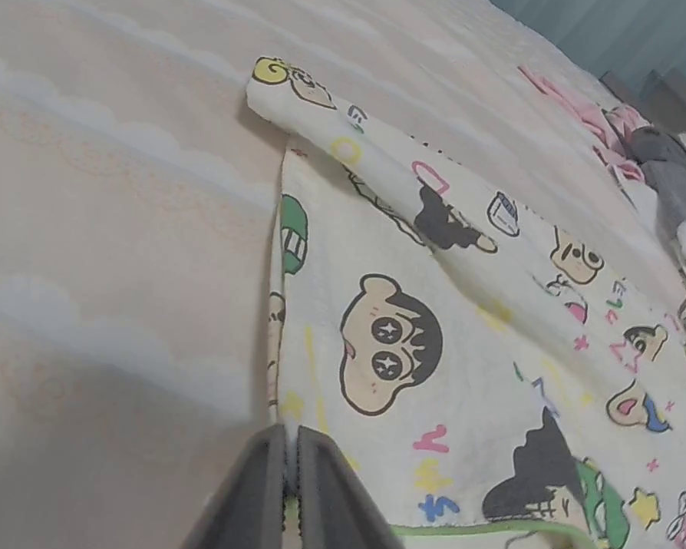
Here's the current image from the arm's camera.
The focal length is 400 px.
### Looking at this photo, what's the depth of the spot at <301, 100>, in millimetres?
Around 144mm

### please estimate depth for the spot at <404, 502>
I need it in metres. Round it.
Around 0.10m

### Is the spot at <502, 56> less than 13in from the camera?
No

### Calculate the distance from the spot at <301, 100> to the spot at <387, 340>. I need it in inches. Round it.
Around 4in

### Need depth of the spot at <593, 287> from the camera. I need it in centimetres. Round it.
Around 23cm

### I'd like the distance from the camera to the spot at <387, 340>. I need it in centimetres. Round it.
Around 12cm

